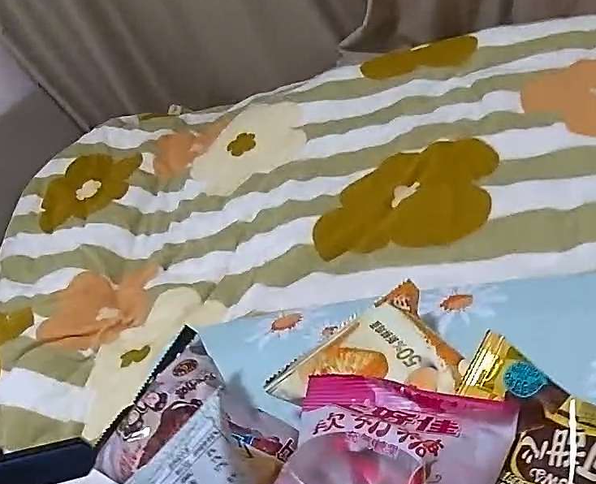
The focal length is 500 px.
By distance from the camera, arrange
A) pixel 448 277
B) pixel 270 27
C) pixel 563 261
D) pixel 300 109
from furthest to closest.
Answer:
pixel 270 27 → pixel 300 109 → pixel 448 277 → pixel 563 261

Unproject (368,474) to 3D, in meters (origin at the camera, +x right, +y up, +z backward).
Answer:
(0.021, -0.074, -0.145)

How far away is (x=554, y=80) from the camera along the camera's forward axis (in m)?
0.793

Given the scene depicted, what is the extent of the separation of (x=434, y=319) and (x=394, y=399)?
12.5cm

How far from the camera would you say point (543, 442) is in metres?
0.160

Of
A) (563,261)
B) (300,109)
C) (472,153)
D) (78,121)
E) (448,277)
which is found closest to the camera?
(563,261)

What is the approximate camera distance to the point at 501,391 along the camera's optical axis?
186mm

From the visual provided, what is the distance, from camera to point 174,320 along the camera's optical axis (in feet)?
2.426

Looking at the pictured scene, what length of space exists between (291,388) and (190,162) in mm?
997

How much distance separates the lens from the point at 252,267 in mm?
745

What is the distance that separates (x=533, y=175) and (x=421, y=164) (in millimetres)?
177

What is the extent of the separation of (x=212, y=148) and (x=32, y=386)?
0.644m

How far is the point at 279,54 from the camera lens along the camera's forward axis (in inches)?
55.38

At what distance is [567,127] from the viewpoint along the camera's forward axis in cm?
68.8

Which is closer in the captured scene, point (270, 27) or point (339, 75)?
point (339, 75)

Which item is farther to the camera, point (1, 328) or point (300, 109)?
point (300, 109)

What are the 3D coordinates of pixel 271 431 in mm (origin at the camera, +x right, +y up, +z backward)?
(-16, -102, -258)

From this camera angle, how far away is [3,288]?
3.411ft

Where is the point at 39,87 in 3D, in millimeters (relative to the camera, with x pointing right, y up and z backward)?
(-877, 573, -1468)

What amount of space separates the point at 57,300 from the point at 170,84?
3.039ft

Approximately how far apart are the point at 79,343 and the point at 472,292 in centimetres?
70.2

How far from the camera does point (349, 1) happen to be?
1.255m

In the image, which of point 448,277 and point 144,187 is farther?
point 144,187
